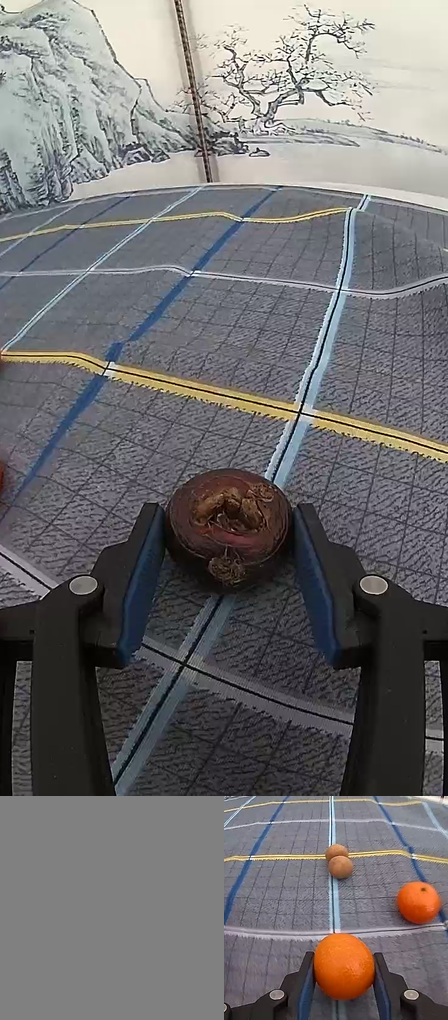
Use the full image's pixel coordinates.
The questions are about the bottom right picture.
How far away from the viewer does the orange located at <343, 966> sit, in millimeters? 97 millimeters
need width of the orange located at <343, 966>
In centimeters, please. 3.4 centimeters
